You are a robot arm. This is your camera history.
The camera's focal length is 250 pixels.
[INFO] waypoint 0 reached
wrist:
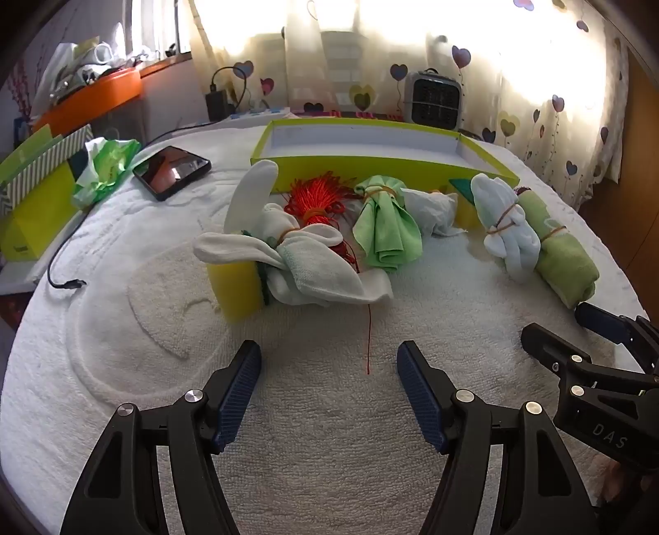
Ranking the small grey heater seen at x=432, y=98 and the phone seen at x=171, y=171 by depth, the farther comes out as the small grey heater.
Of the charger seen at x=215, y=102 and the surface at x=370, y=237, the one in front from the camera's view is the surface at x=370, y=237.
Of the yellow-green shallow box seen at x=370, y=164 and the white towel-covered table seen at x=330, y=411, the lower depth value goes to the white towel-covered table.
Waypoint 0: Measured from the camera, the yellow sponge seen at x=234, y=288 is 11 cm away.
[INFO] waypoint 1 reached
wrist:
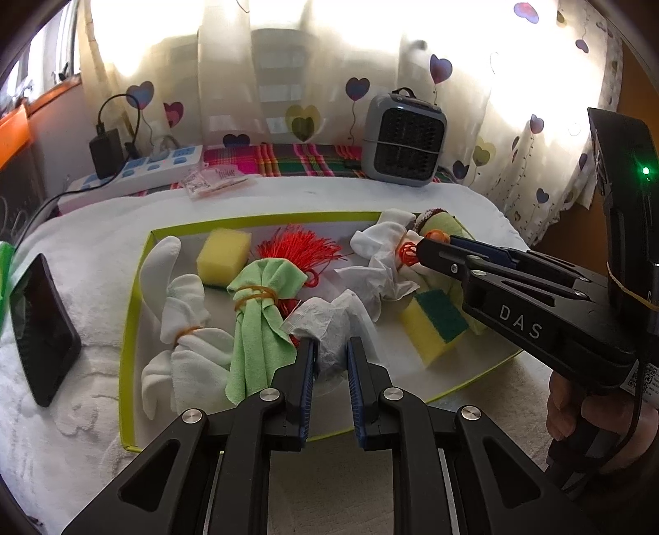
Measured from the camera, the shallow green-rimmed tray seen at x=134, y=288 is 12 cm away.
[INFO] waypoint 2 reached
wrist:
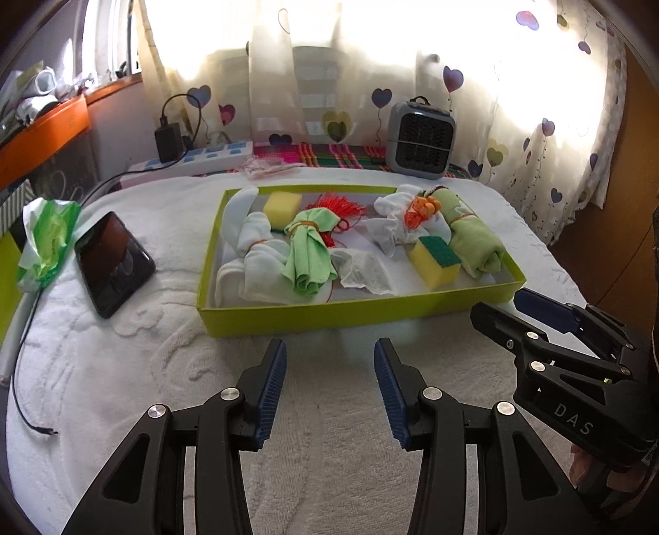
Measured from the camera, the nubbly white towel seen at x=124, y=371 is 13 cm away.
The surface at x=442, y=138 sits 34 cm from the camera.
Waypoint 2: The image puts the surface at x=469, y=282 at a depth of 22 cm.
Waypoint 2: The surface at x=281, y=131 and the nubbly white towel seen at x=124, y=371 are 47 cm apart.
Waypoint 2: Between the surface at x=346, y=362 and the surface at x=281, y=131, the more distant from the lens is the surface at x=281, y=131.
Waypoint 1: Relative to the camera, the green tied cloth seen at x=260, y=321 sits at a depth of 12 cm.
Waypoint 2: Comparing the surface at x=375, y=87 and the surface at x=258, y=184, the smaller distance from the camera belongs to the surface at x=258, y=184.
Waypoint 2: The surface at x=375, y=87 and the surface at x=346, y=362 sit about 48 cm from each other.
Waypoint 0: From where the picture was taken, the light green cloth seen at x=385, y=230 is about 15 cm away.
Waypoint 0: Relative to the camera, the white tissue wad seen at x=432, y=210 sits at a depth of 17 cm.
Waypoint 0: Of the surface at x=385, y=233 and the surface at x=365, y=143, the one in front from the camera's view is the surface at x=385, y=233.
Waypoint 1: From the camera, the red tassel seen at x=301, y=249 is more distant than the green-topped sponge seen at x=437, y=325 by 3 cm.
